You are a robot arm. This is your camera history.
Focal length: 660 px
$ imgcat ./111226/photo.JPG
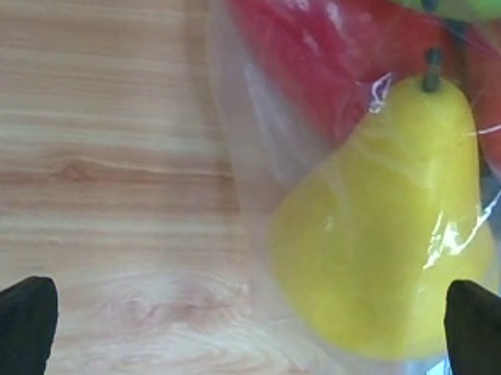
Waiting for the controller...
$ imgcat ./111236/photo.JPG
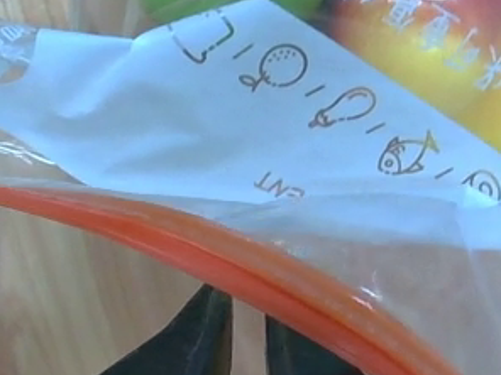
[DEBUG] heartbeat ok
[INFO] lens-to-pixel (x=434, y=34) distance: 18.3 centimeters
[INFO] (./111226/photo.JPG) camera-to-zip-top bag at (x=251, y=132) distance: 26.4 centimeters
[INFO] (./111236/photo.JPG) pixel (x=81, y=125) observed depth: 13.6 centimeters
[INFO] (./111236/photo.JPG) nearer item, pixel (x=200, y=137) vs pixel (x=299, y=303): Pixel (x=299, y=303)
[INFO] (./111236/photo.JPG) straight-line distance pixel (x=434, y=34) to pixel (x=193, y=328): 11.5 centimeters
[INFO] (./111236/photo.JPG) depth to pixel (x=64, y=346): 23.6 centimeters
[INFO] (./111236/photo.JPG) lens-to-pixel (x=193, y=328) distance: 11.1 centimeters
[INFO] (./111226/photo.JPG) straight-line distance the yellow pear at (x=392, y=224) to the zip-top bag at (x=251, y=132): 9.4 centimeters
